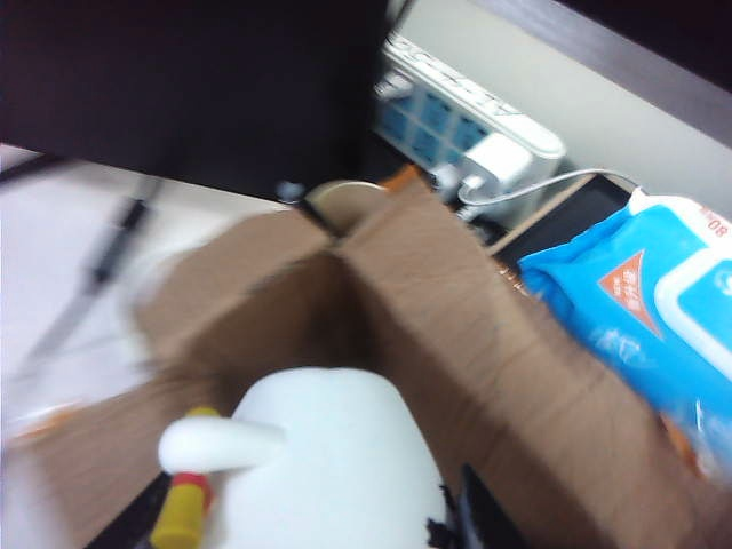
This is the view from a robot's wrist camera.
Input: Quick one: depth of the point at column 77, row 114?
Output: 15 in.
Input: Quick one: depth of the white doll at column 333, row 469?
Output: 3 in.
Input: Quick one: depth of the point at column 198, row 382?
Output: 10 in.
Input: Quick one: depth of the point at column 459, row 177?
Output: 17 in.
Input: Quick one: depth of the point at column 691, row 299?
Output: 10 in.
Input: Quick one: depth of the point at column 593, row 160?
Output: 18 in.
